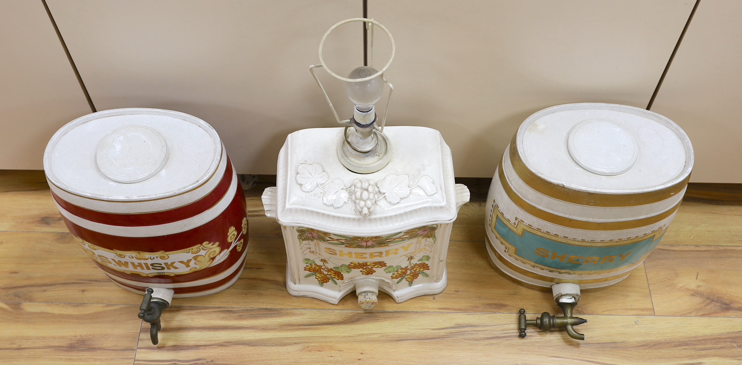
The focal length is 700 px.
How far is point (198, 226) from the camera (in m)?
0.885
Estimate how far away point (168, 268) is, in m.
0.924
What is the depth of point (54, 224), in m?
1.099
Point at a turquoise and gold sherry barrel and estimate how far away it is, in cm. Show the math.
Location: (585, 194)
Opposite edges: (491, 261), (678, 127)
Apparent span = sqrt((678 - 491)**2 + (261 - 127)**2) = 230 px
Real span ~ 29.5 cm
Depth = focal length * real span / apparent span = 700 * 29.5 / 230 = 89.8 cm
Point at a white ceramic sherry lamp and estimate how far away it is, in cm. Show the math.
Location: (365, 201)
Opposite edges: (358, 18), (369, 308)
Apparent span = sqrt((369 - 358)**2 + (308 - 18)**2) = 290 px
Real span ~ 36.7 cm
Depth = focal length * real span / apparent span = 700 * 36.7 / 290 = 88.6 cm
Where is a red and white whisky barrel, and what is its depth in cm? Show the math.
Location: (151, 198)
Opposite edges: (64, 126), (239, 273)
Apparent span = sqrt((239 - 64)**2 + (273 - 126)**2) = 229 px
Real span ~ 29.1 cm
Depth = focal length * real span / apparent span = 700 * 29.1 / 229 = 89.0 cm
